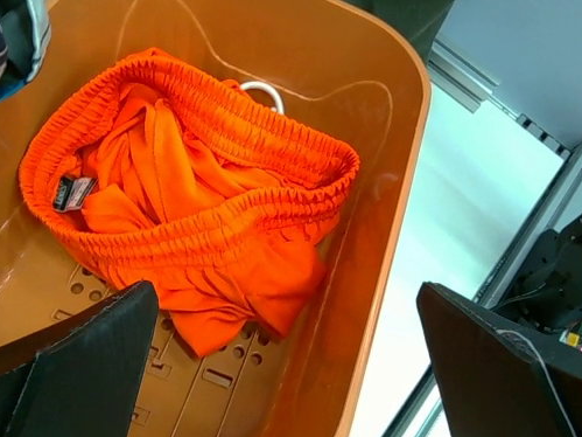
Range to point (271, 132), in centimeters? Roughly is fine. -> 36 centimeters or so.
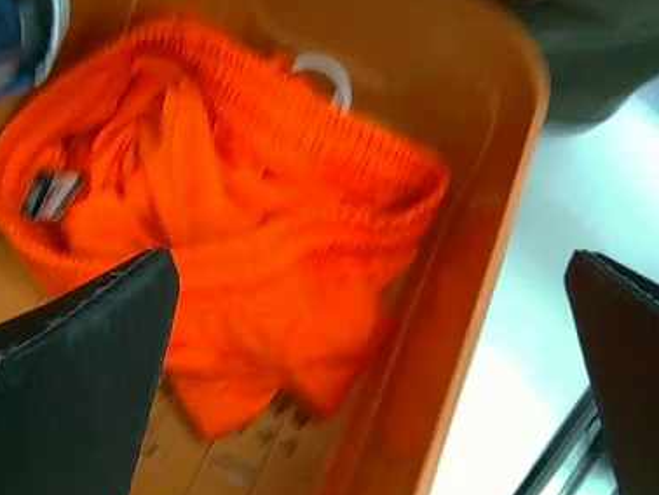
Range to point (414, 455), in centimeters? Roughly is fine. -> 30 centimeters or so.
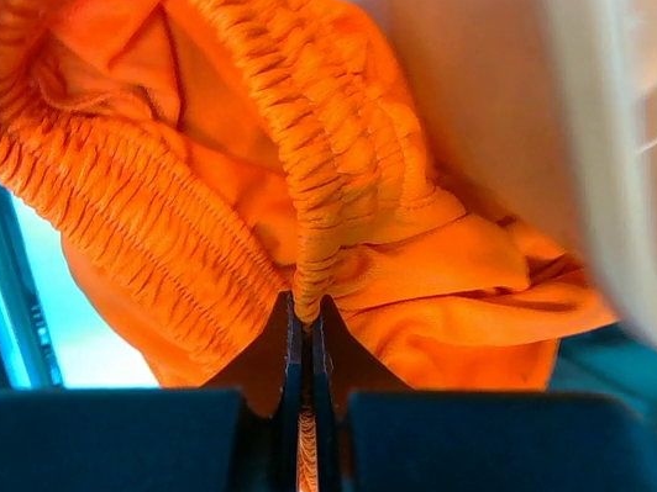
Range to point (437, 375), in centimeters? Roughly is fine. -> 20 centimeters or so.
